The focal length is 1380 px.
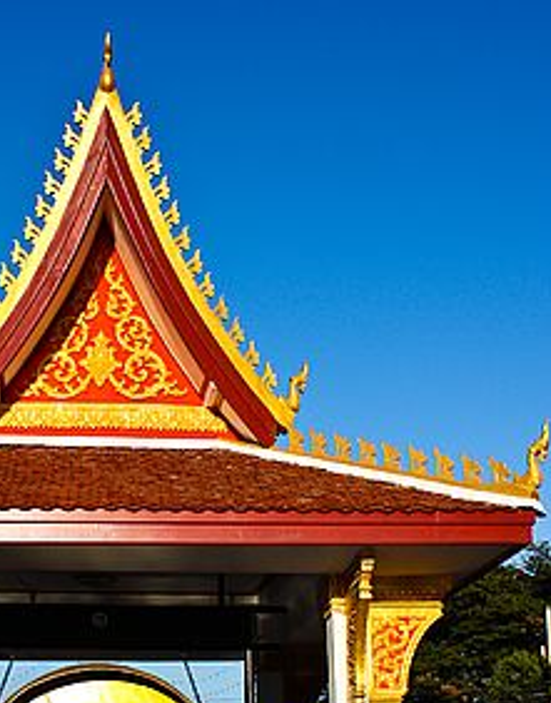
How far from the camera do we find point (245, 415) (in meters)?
11.9

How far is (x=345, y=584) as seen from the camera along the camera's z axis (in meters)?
10.6

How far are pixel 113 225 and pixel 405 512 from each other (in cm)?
403

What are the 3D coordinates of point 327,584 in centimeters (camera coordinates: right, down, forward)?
(42, 186, 1089)

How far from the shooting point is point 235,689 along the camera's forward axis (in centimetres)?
1192

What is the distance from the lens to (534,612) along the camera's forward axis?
201ft

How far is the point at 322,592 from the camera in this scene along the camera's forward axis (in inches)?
435

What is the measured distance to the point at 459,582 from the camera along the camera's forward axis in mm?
11009

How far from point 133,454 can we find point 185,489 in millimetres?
1290

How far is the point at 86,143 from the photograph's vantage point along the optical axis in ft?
40.2

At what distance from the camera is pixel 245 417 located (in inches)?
469

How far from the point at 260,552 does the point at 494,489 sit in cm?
181

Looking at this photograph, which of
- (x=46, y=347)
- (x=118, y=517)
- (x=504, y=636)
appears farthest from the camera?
(x=504, y=636)

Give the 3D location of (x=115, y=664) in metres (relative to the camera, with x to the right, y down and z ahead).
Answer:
(-1.29, 2.53, 10.94)

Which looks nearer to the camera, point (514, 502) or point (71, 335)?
point (514, 502)

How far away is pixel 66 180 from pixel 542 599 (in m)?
55.1

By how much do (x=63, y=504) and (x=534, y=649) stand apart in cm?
5360

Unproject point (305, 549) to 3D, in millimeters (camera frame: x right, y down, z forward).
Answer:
(224, 1487, 10266)

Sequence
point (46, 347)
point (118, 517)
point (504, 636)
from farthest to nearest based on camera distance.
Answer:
point (504, 636), point (46, 347), point (118, 517)

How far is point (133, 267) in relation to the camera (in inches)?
480

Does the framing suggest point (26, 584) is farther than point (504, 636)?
No

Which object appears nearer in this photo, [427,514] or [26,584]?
[427,514]

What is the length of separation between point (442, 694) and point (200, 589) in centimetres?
4764
